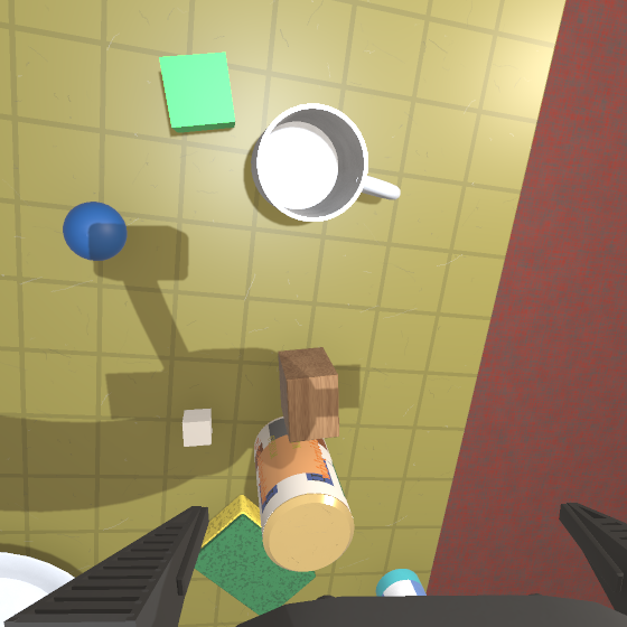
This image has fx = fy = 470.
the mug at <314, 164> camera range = 38 cm
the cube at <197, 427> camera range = 40 cm
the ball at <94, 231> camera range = 33 cm
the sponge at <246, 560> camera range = 44 cm
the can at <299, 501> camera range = 33 cm
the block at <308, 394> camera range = 37 cm
